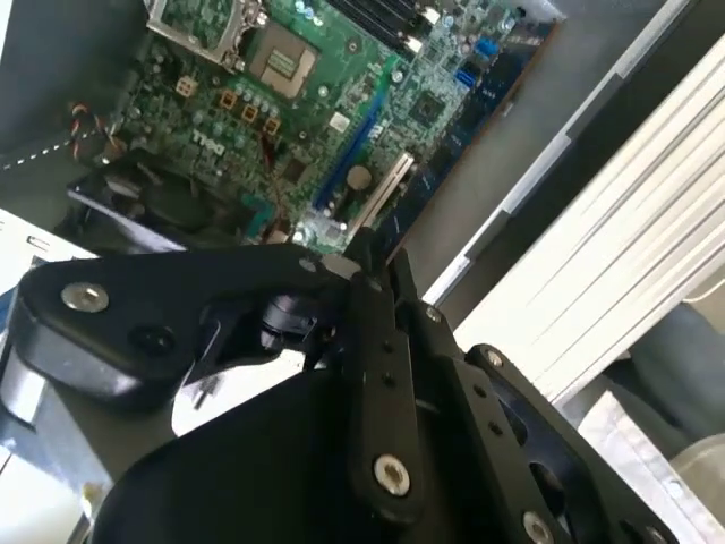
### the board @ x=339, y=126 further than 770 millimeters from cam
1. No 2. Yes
1

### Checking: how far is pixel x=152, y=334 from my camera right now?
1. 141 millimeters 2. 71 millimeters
2

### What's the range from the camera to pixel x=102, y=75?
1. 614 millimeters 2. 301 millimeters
2

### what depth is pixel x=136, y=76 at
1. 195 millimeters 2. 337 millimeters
2

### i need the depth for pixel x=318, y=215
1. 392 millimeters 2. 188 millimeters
1

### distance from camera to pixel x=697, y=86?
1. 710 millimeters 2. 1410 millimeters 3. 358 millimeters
3

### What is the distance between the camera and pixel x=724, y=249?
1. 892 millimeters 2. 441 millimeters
2

